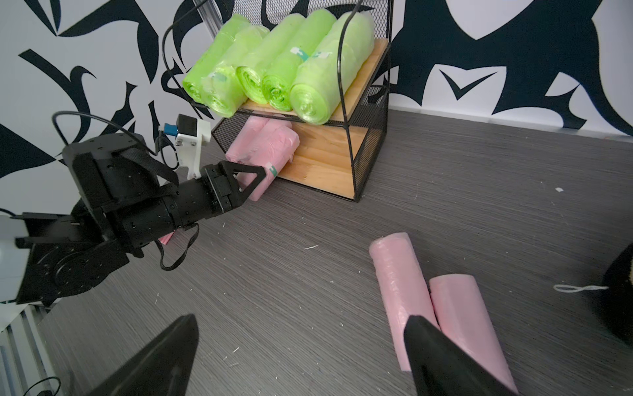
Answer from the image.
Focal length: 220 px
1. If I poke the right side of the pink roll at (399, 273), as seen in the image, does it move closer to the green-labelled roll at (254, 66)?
yes
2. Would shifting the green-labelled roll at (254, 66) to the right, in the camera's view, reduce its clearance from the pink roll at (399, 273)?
yes
